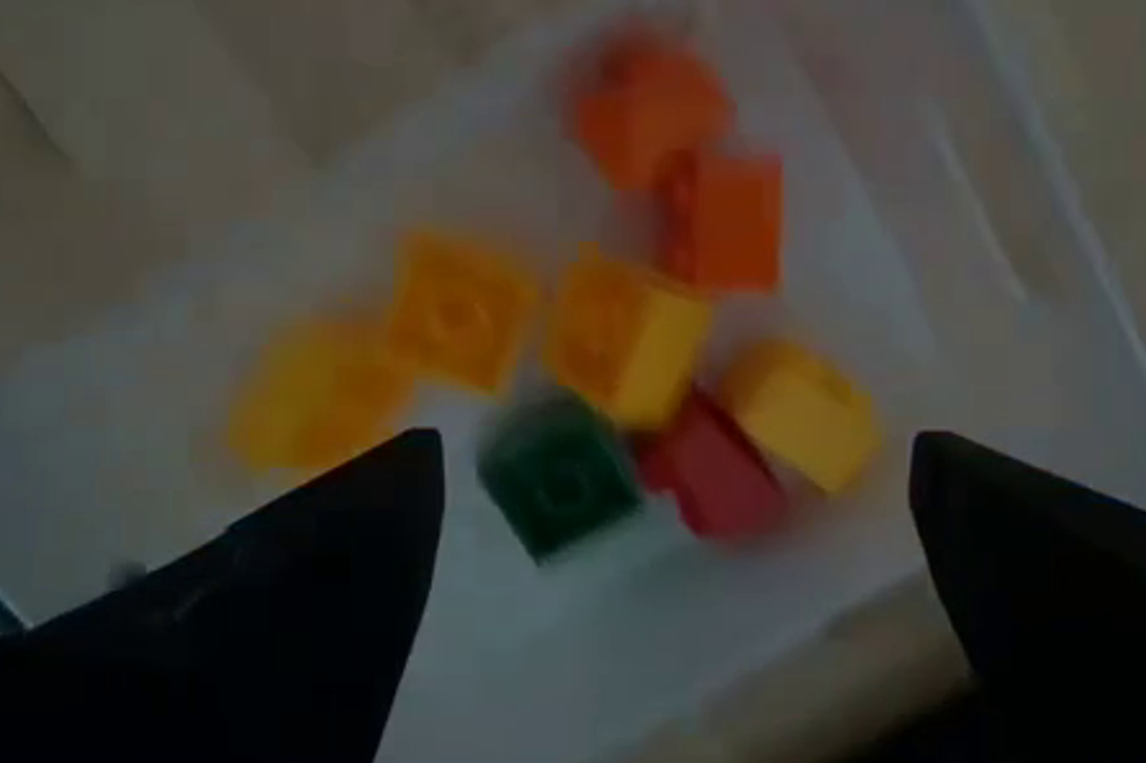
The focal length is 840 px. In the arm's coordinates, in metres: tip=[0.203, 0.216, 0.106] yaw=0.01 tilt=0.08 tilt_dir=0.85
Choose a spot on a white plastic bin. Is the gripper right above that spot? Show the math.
White plastic bin: at (985, 211)
Going straight down, the gripper lands at: (634, 290)
Error right in the picture ~ 0.097 m
Error up in the picture ~ 0.012 m
Picture right, in the arm's axes = (cos(yaw), sin(yaw)) = (cos(0.01), sin(0.01)) = (1.000, 0.010)
Picture up, in the arm's axes = (-sin(yaw), cos(yaw)) = (-0.010, 1.000)
Move = error right * picture right + error up * picture up = 0.097 * (1.000, 0.010) + 0.012 * (-0.010, 1.000) = (0.097, 0.013) m
Target = tip + move = (0.203, 0.216) + (0.097, 0.013) = (0.300, 0.229) m
Length of the move = sqrt(0.097**2 + 0.013**2) = 0.098 m
Lined up (within 0.02 m)? 0.098 >= 0.02, so no
